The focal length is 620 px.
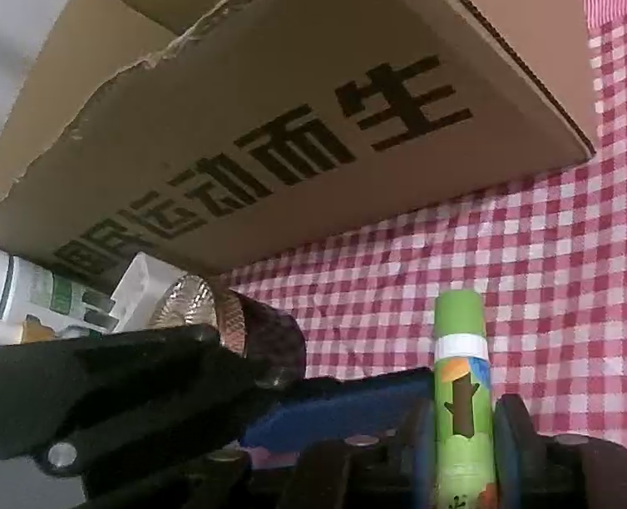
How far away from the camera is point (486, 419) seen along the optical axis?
0.406ft

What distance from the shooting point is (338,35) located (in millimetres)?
131

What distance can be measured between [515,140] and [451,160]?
0.021 metres

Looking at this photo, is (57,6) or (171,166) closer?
(171,166)

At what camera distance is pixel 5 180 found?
33.2 centimetres

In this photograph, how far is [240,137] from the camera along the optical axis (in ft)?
0.582

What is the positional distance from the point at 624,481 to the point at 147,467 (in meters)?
0.113

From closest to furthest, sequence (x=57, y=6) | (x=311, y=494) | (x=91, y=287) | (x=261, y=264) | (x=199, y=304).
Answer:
(x=311, y=494), (x=199, y=304), (x=261, y=264), (x=91, y=287), (x=57, y=6)

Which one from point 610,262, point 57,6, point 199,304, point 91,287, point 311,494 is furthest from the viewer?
point 57,6

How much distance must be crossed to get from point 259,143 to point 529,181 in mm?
82

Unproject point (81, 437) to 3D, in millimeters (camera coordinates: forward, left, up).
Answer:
(140, 59, -43)

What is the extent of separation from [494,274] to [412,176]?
0.039m

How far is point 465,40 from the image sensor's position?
0.128m

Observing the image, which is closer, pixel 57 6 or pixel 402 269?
pixel 402 269

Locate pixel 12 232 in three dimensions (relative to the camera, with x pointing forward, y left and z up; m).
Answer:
(0.271, 0.145, 0.011)

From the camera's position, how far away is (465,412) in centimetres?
12.5

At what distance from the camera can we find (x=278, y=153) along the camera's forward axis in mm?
184

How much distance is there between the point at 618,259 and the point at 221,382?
0.114 metres

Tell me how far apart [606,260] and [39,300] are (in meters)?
0.252

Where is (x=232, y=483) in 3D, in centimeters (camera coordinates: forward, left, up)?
(8.4, 1.3, -3.2)

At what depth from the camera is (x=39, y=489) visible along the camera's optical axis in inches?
4.91

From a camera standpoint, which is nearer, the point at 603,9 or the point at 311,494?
the point at 311,494

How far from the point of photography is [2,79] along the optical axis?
3.826 ft
